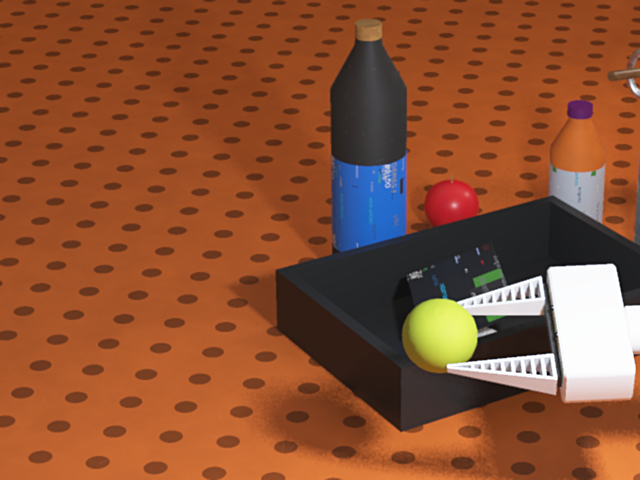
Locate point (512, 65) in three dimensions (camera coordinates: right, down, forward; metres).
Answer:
(0.293, -0.266, 2.883)

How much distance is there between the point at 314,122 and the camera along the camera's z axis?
8.811ft

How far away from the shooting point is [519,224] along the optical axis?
223.9cm

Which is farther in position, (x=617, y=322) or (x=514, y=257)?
(x=514, y=257)

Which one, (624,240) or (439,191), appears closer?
(624,240)

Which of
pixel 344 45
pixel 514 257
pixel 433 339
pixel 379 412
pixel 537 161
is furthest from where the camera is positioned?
pixel 344 45

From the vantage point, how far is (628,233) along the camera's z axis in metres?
2.342

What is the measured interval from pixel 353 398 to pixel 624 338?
0.386 meters

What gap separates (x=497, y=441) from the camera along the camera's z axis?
1907 millimetres

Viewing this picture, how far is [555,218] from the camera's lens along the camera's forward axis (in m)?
2.249

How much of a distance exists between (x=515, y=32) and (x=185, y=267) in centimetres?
95.5

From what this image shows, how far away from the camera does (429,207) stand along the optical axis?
7.643ft

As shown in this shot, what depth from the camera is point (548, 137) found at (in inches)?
103.31

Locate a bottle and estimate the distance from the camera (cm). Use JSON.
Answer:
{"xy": [368, 144], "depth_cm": 214.0}

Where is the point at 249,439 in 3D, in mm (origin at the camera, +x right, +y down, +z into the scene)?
(-71, 202, 1917)

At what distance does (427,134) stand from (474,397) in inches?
29.42

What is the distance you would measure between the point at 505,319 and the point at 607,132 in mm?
588

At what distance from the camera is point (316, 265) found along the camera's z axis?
210.6 centimetres
